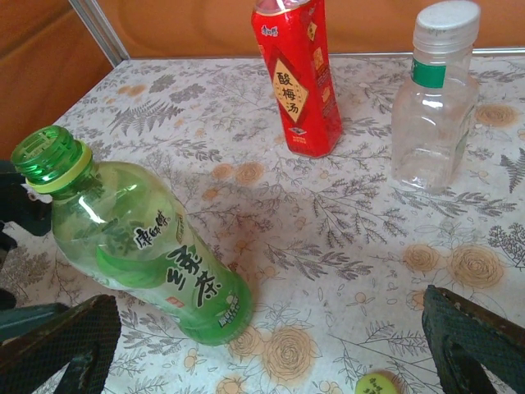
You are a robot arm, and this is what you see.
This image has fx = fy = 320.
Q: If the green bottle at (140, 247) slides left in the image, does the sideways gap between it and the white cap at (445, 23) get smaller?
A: no
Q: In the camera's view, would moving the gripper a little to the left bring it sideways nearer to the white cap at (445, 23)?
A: no
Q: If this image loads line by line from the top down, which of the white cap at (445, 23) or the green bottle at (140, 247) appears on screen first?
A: the white cap
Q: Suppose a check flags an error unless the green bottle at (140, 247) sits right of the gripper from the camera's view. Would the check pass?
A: no
